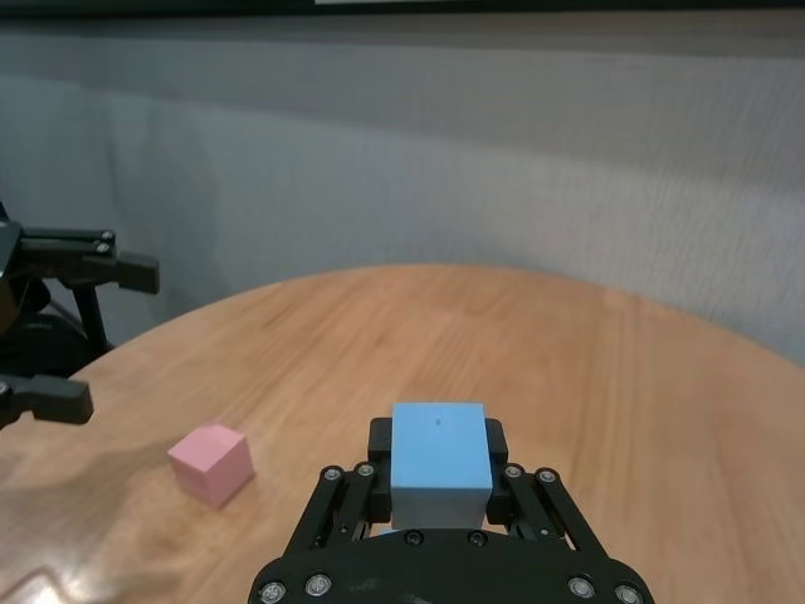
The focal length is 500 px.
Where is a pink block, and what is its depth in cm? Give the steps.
Pixel: (210, 459)
Endpoints: (184, 488), (241, 434)
Span in pixels = sqrt((241 - 184)**2 + (488 - 434)**2) = 79 px
Physical span ~ 4.4 cm
Depth = focal length * physical span / span in pixels = 500 * 4.4 / 79 = 27.8 cm
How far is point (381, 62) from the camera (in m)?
0.552
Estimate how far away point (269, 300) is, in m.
0.478
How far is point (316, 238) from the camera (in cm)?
75.2
